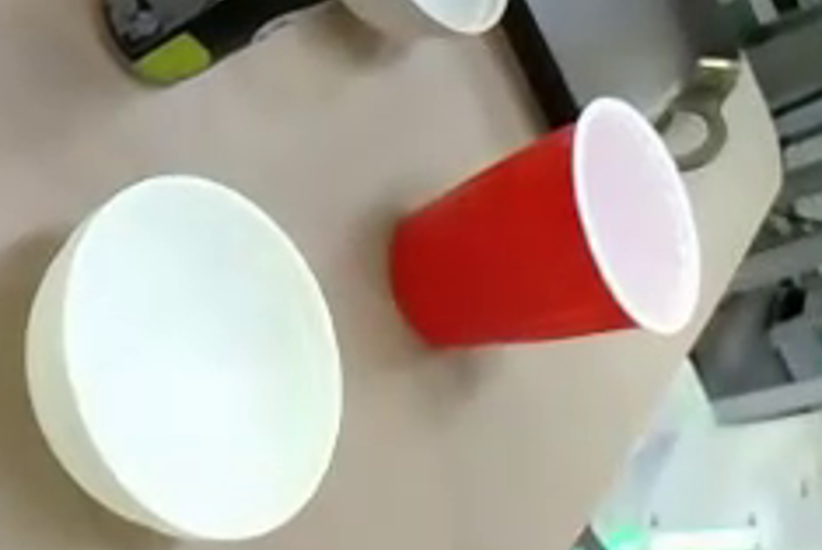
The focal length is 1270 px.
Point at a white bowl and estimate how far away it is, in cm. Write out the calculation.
Location: (180, 324)
Edge pixels: (185, 176), (185, 537)
Apparent size = 537 - 176 = 361 px
Real size ≈ 10.9 cm
Depth = focal length * real size / apparent size = 1270 * 10.9 / 361 = 38.3 cm
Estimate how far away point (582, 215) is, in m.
0.462
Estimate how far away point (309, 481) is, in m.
0.396
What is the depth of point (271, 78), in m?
0.512
